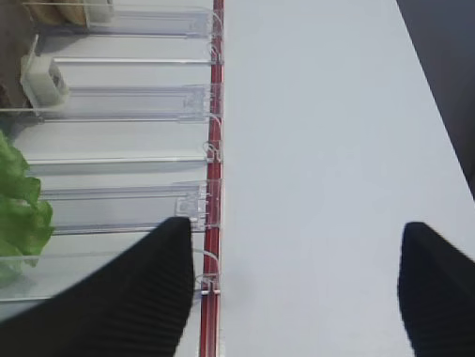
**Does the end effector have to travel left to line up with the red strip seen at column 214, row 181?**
yep

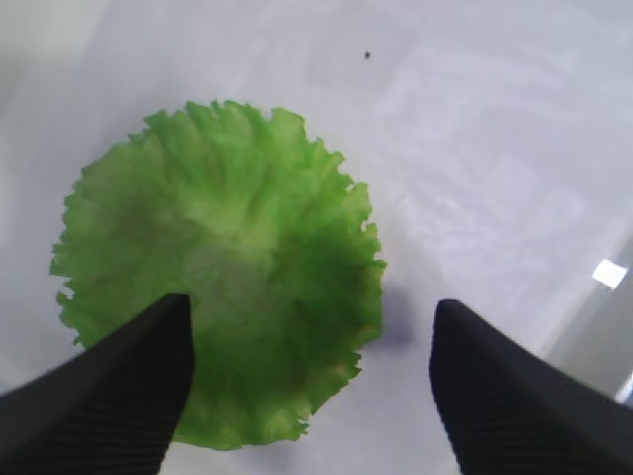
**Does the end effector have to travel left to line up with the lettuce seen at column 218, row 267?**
yep

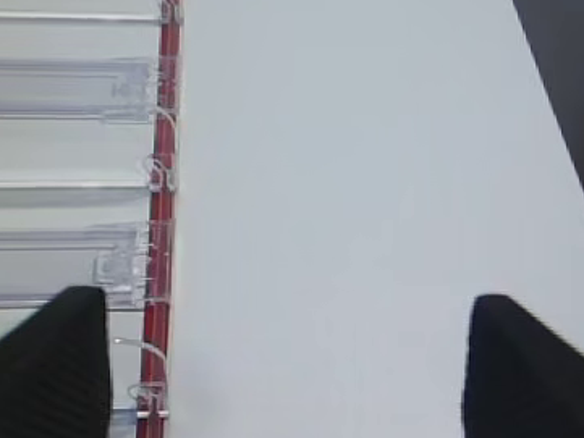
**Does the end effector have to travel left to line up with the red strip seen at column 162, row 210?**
yep

